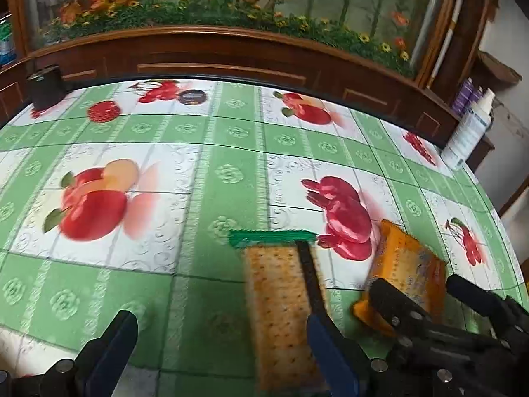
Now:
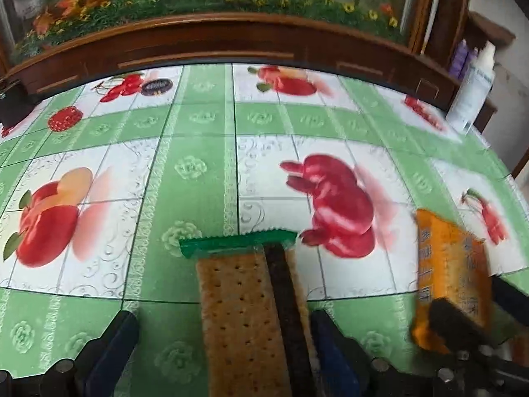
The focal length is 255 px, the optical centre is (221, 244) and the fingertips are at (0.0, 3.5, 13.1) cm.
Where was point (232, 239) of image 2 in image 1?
[270, 234]
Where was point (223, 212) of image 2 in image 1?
[257, 214]
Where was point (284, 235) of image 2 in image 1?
[309, 235]
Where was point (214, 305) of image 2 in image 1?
[259, 280]
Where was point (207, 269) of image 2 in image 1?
[253, 254]
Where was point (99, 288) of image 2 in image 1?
[151, 264]
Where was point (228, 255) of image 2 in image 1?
[269, 245]
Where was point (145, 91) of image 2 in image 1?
[182, 99]
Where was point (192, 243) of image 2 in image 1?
[238, 234]
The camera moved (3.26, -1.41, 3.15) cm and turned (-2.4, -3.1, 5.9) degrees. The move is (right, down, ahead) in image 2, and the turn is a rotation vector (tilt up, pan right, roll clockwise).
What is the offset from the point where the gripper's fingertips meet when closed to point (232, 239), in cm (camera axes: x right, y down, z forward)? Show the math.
In image 1: (270, 234)
Lens distortion: small
Without the rotation = (270, 234) rotated by (2.4, 3.1, -5.9) degrees = (283, 217)
Shift in x = 283 - 232 = 51 px
Pixels from centre = 283 - 221 = 62 px
Depth = (focal length * move right - pixels from centre * move ahead) / shift = (255 * 3.26 - 62 * 3.15) / 51 = (831.3 - 195.3) / 51 = 636 / 51 = 12.5 cm
Right of the camera = (x - centre x) * depth / focal length = (232 - 221) * 12.5 / 255 = 0.5 cm
Down from the camera = (y - centre y) * depth / focal length = (239 - 244) * 12.5 / 255 = -0.2 cm
Offset = (right, down, depth) - fingertips = (0.5, -0.2, 12.5) - (0.0, 3.5, 13.1) = (0.5, -3.7, -0.6) cm
Is that point where the fingertips would close? no
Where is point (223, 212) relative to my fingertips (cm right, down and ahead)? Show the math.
In image 1: (257, 214)
Lens distortion: small
Without the rotation = (257, 214) rotated by (2.4, 3.1, -5.9) degrees = (268, 198)
Shift in x = 268 - 223 = 45 px
Pixels from centre = 268 - 221 = 47 px
Depth = (focal length * move right - pixels from centre * move ahead) / shift = (255 * 3.26 - 47 * 3.15) / 45 = (831.3 - 148.05) / 45 = 683.25 / 45 = 15.2 cm
Right of the camera = (x - centre x) * depth / focal length = (223 - 221) * 15.2 / 255 = 0.1 cm
Down from the camera = (y - centre y) * depth / focal length = (212 - 244) * 15.2 / 255 = -1.9 cm
Offset = (right, down, depth) - fingertips = (0.1, -1.9, 15.2) - (0.0, 3.5, 13.1) = (0.1, -5.4, 2.1) cm
Is that point where the fingertips would close? no
